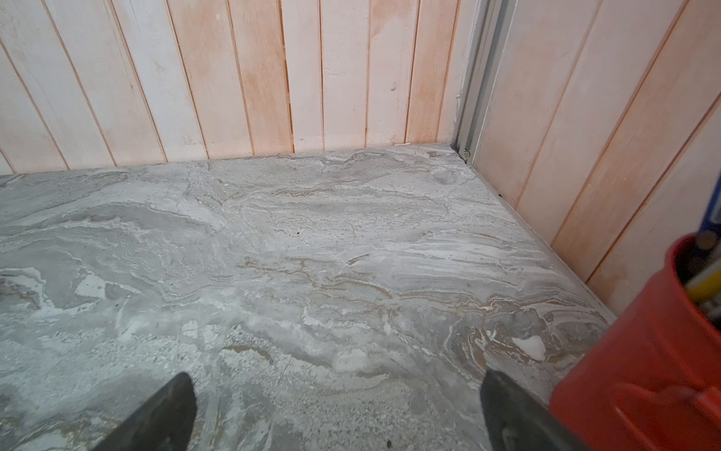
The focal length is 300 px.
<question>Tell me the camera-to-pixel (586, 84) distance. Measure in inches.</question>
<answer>Around 11.8 inches.</answer>
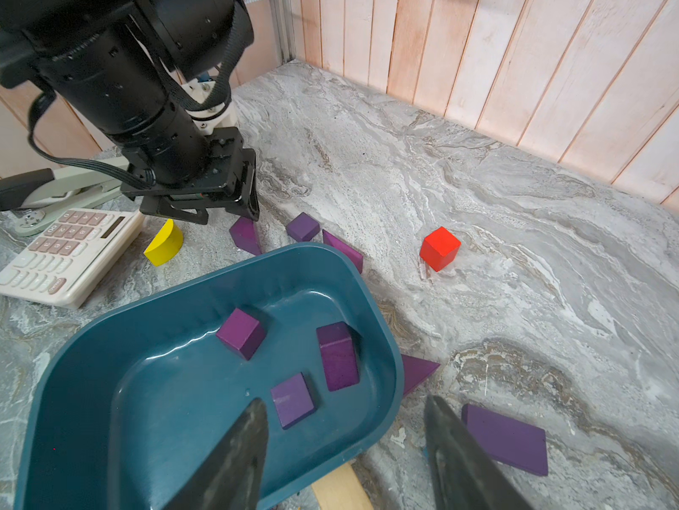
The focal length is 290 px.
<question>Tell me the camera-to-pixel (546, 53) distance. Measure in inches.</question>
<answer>Around 15.7 inches.</answer>
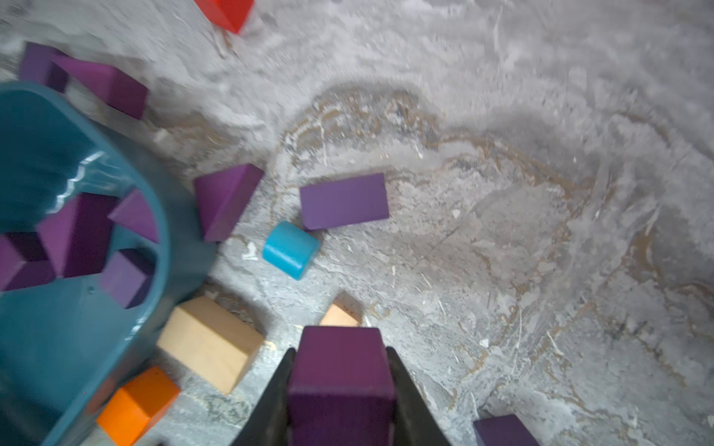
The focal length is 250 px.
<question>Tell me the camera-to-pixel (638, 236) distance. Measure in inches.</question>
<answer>Around 6.5 inches.</answer>
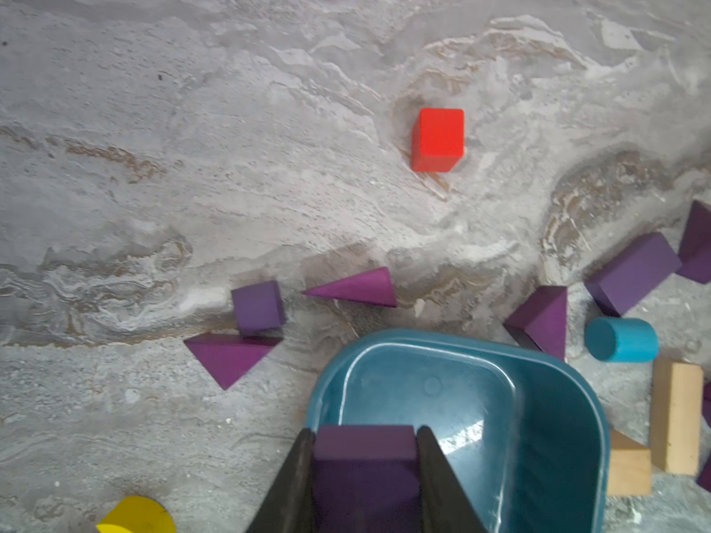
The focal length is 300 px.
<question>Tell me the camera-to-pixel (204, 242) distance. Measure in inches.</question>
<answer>Around 8.7 inches.</answer>
